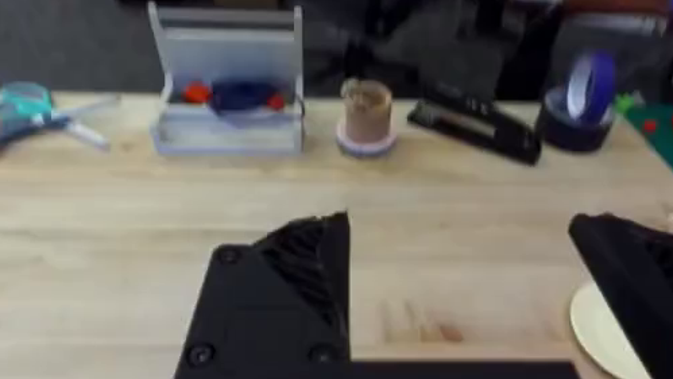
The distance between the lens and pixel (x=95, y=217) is 0.54 m.
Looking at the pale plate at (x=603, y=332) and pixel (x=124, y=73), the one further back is pixel (x=124, y=73).
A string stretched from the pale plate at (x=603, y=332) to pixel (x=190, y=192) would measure 0.45 m.
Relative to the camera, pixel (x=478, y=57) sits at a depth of 2.62 m.
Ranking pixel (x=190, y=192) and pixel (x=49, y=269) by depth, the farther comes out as pixel (x=190, y=192).
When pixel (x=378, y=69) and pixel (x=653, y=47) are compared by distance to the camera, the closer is pixel (x=378, y=69).
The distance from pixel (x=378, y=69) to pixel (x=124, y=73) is 1.26 m.
